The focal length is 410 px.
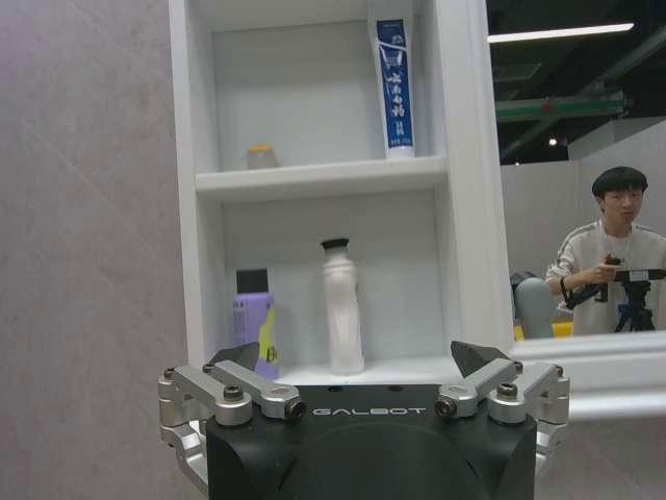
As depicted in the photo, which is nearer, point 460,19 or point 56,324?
point 460,19

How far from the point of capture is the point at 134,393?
1.695 ft

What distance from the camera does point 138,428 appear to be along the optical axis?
51.2 cm

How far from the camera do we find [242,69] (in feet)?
1.675

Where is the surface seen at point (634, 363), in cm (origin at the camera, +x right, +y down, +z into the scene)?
(28.1, 10.2, 38.0)

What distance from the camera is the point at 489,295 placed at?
1.269 feet

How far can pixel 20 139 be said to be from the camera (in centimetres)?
52.9

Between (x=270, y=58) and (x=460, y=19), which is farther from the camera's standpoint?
(x=270, y=58)

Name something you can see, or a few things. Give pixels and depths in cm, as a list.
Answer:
- small jar (261, 156): 47.1 cm
- purple bottle (255, 326): 43.1 cm
- black cap (334, 244): 45.2 cm
- blue tube (394, 88): 46.2 cm

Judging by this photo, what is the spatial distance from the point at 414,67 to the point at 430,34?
0.153ft

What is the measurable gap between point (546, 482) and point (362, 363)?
26.9cm

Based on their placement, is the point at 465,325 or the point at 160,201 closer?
the point at 465,325

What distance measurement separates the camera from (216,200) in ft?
1.595

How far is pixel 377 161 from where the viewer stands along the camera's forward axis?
41.5 cm

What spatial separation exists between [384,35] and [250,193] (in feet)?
0.782

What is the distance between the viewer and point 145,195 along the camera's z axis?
528mm

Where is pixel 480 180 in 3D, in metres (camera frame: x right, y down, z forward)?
(0.140, -0.072, 0.392)

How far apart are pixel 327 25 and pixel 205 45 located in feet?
0.487
